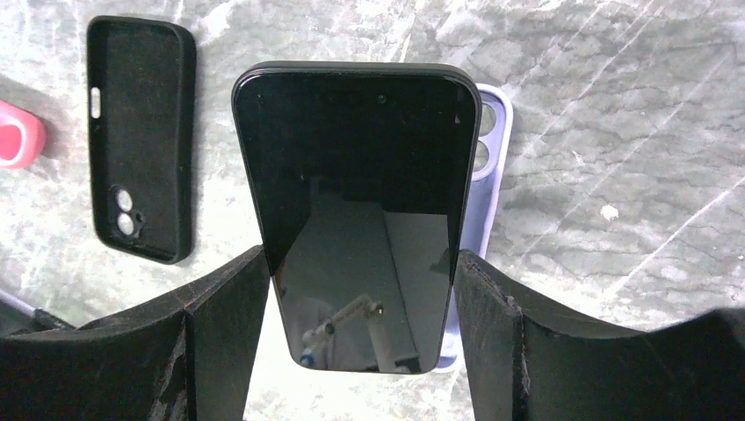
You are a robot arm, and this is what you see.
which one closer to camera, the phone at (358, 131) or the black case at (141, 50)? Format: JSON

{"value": "phone"}

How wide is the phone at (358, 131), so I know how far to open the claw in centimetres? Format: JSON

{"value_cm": 7.0}

